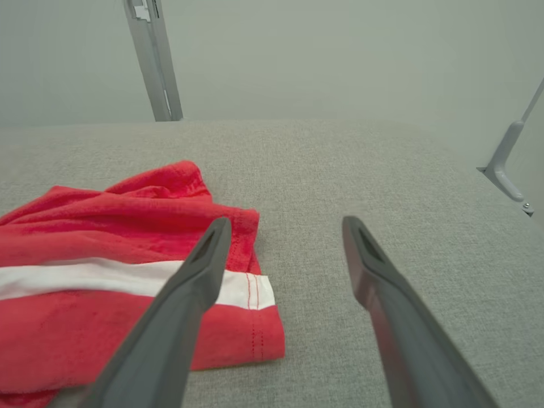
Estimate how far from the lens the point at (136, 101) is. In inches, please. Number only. 27.4
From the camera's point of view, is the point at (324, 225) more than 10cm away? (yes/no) yes
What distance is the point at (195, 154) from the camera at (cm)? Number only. 33.6
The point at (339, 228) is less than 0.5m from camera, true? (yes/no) yes
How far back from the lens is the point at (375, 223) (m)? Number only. 0.254
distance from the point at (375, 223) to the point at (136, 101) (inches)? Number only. 26.7
